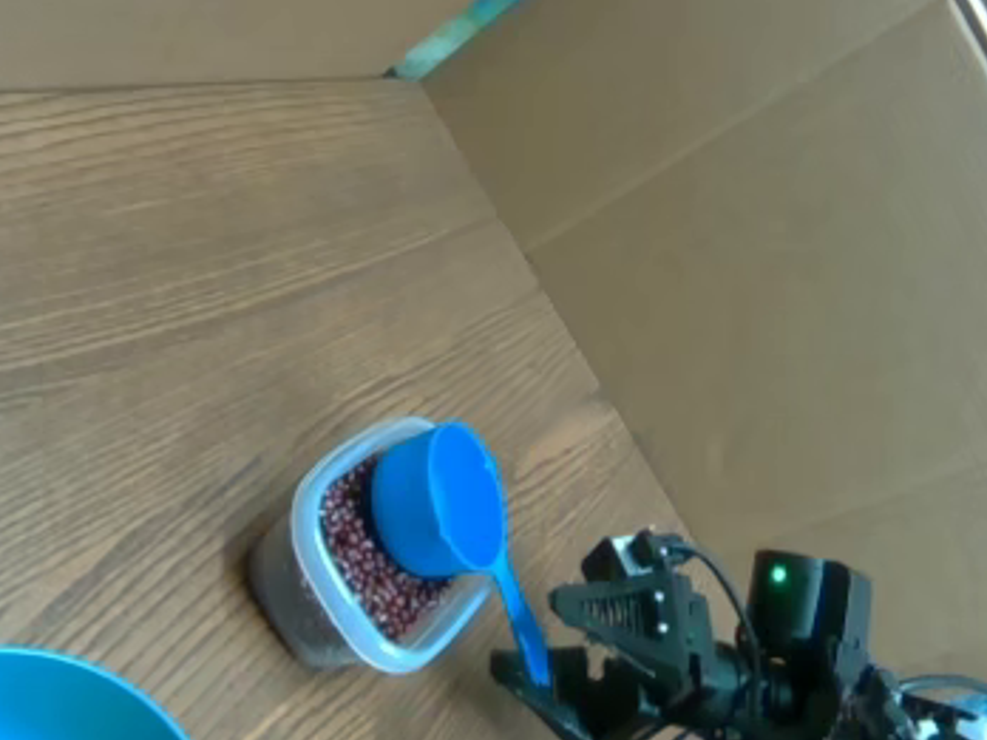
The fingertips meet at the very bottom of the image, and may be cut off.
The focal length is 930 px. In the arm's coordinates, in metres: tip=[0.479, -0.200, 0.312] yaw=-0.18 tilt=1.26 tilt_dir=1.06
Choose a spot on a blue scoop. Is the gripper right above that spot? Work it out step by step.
Blue scoop: pixel (441, 494)
Spot straight below the gripper: left of the image
Gap right in the image ≈ 0.250 m
Gap up in the image ≈ 0.248 m
Image right, in the arm's axes = (cos(yaw), sin(yaw)) = (cos(-0.18), sin(-0.18)) = (0.984, -0.179)
Image up, in the arm's axes = (-sin(yaw), cos(yaw)) = (0.179, 0.984)
Move = gap right · image right + gap up · image up = 0.250 · (0.984, -0.179) + 0.248 · (0.179, 0.984) = (0.290, 0.199) m
Goal = tip + move = (0.479, -0.200) + (0.290, 0.199) = (0.769, -0.001) m
Distance to move = √(0.290² + 0.199²) = 0.352 m
Lined up (within 0.02 m)? 0.352 ≥ 0.02, so no
